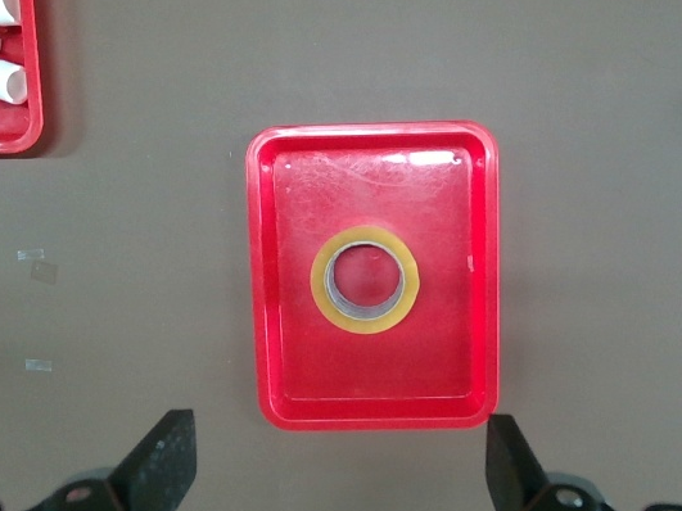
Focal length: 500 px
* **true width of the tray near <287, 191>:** 265 millimetres
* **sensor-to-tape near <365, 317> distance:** 524 millimetres
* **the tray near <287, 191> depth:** 555 millimetres
